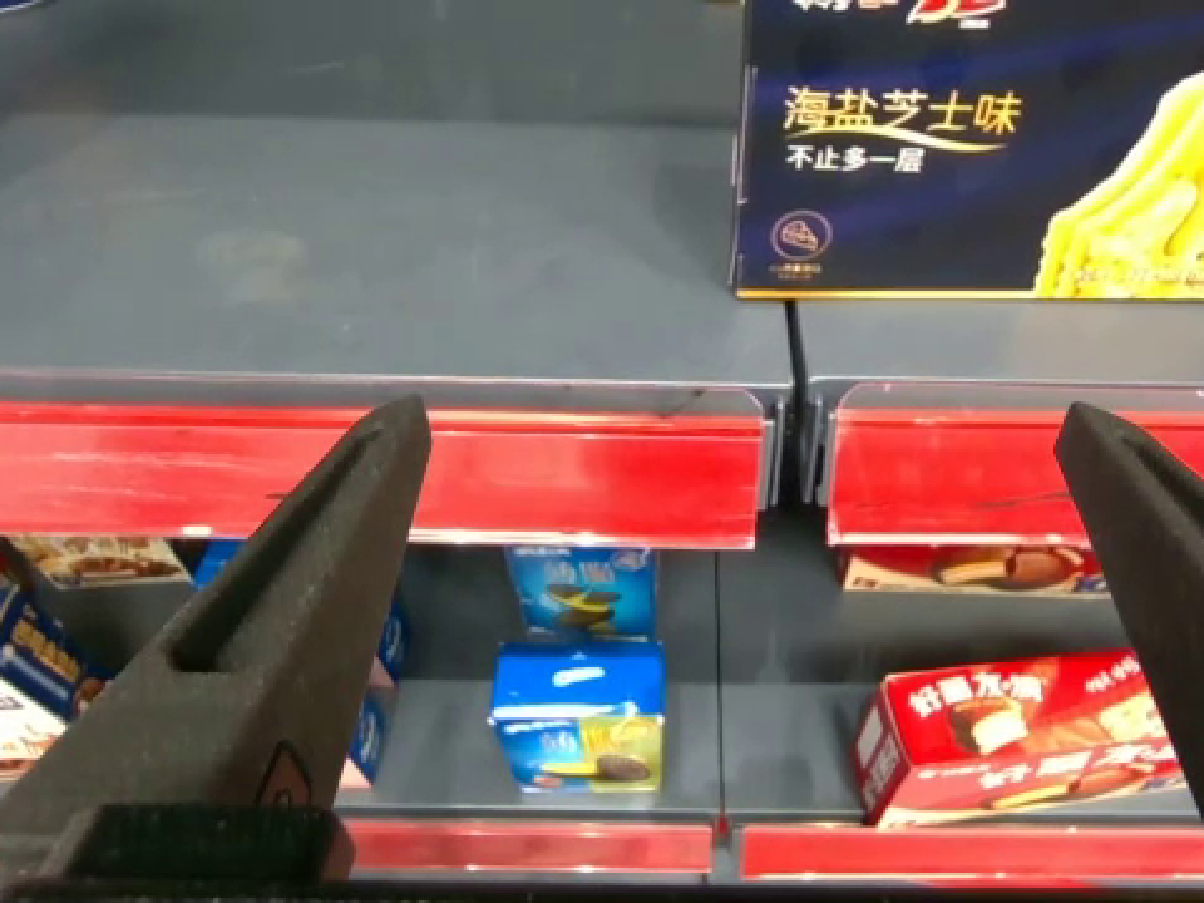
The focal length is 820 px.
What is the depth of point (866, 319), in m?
0.240
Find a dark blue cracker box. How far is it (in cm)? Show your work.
Location: (575, 706)
Edge pixels: (490, 717), (663, 717)
Apparent size = 663 - 490 = 173 px
Physical size ≈ 9.3 cm
Distance from the camera = focal length × physical size / apparent size = 820 × 9.3 / 173 = 44.1 cm
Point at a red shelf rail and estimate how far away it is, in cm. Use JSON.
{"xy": [11, 467], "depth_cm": 22.6}
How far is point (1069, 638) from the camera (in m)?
0.610
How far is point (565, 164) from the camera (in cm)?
29.2
